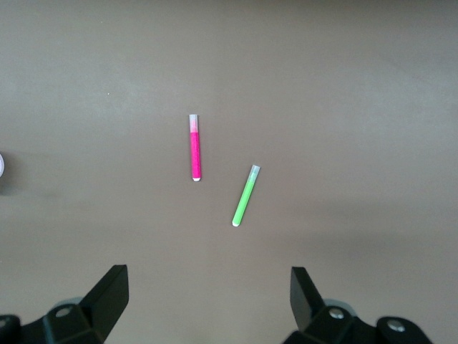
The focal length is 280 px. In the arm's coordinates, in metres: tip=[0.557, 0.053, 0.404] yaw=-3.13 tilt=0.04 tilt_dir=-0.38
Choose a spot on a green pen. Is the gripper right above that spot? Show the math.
Green pen: at (255, 168)
Spot straight below the gripper: (231, 182)
Offset right in the image ~ 0.049 m
Offset up in the image ~ 0.027 m
Image right, in the arm's axes = (cos(yaw), sin(yaw)) = (cos(-3.13), sin(-3.13)) = (-1.000, -0.012)
Image up, in the arm's axes = (-sin(yaw), cos(yaw)) = (0.012, -1.000)
Move = offset right * image right + offset up * image up = 0.049 * (-1.000, -0.012) + 0.027 * (0.012, -1.000) = (-0.049, -0.028) m
Goal = tip + move = (0.557, 0.053) + (-0.049, -0.028) = (0.508, 0.025) m
Length of the move = sqrt((-0.049)**2 + (-0.028)**2) = 0.056 m
Lined up (within 0.02 m)? 0.056 >= 0.02, so no
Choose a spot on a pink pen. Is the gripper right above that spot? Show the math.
Pink pen: at (193, 117)
Spot straight below the gripper: (231, 182)
Offset right in the image ~ -0.072 m
Offset up in the image ~ 0.130 m
Image right, in the arm's axes = (cos(yaw), sin(yaw)) = (cos(-3.13), sin(-3.13)) = (-1.000, -0.012)
Image up, in the arm's axes = (-sin(yaw), cos(yaw)) = (0.012, -1.000)
Move = offset right * image right + offset up * image up = -0.072 * (-1.000, -0.012) + 0.130 * (0.012, -1.000) = (0.074, -0.129) m
Goal = tip + move = (0.557, 0.053) + (0.074, -0.129) = (0.631, -0.076) m
Length of the move = sqrt(0.074**2 + (-0.129)**2) = 0.149 m
Lined up (within 0.02 m)? 0.149 >= 0.02, so no
